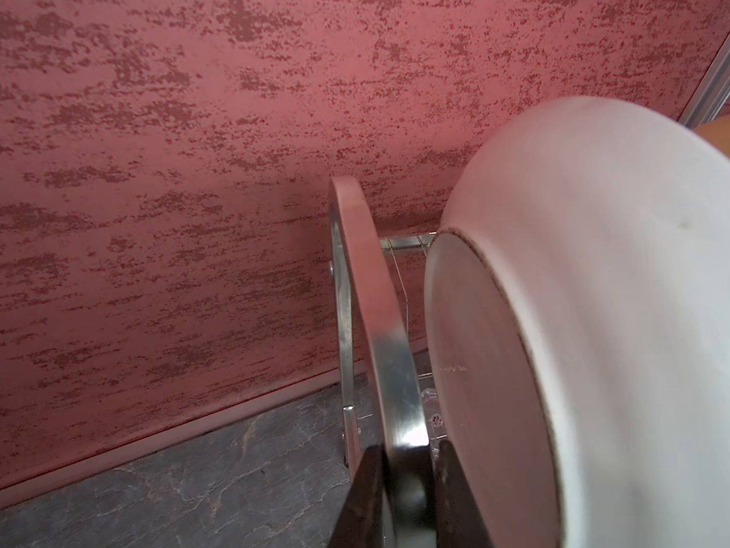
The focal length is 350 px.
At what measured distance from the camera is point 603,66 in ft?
1.213

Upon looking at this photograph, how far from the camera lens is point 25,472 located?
47.1 cm

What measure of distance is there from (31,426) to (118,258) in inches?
9.45

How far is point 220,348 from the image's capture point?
44.7cm

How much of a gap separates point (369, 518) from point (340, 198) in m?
0.091

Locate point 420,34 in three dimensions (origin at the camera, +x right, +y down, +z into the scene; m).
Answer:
(0.047, -0.184, 0.279)

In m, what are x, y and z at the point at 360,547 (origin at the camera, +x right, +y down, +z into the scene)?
(0.000, 0.046, 0.064)

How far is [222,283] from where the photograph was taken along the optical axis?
38.1cm

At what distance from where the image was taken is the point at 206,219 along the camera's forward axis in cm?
32.7

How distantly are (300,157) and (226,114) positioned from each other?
6.5 centimetres

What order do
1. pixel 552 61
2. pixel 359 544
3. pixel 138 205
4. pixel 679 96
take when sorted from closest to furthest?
pixel 359 544, pixel 138 205, pixel 552 61, pixel 679 96

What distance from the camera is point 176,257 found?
0.343 m

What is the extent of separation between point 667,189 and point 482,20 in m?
0.294

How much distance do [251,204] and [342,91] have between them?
0.124m

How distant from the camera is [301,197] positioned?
0.344 metres

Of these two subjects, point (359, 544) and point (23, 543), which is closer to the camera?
point (359, 544)

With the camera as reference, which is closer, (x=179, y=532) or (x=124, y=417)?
(x=179, y=532)

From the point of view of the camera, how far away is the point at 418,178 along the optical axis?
1.237ft

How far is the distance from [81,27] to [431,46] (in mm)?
235

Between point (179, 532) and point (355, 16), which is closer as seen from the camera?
point (355, 16)

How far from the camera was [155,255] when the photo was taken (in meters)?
0.335

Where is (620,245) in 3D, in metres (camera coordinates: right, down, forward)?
(0.058, -0.006, 0.073)

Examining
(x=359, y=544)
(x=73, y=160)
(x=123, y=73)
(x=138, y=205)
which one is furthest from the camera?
(x=138, y=205)
